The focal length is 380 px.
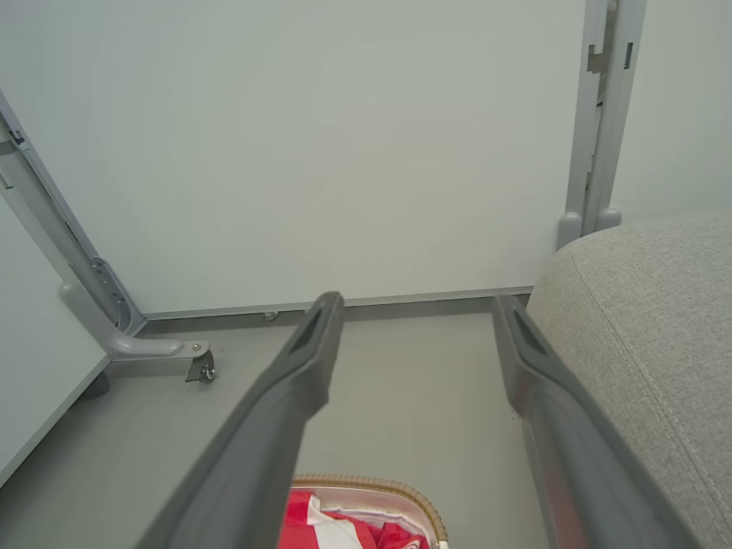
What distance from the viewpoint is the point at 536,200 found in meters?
0.657

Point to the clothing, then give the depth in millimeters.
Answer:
(313, 521), 375 millimeters

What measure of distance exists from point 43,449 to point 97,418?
9.5cm

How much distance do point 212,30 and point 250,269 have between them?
41.5 cm

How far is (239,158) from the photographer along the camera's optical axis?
0.713 meters

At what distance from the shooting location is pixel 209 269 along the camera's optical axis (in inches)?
33.21

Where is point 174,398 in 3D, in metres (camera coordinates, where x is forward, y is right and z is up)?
(0.768, -0.374, -0.244)

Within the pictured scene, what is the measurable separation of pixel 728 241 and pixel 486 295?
47.8cm

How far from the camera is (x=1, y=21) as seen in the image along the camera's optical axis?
2.091 feet

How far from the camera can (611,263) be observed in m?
0.336

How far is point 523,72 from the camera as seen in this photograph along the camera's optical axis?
0.575m

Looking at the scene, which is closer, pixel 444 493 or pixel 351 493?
pixel 351 493

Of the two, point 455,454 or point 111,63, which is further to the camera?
point 111,63

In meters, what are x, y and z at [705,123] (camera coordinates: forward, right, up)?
(0.560, 0.539, 0.243)

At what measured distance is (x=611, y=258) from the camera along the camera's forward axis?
13.48 inches

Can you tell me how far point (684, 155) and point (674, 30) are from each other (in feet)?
0.615

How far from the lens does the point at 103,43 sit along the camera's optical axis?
2.102 feet
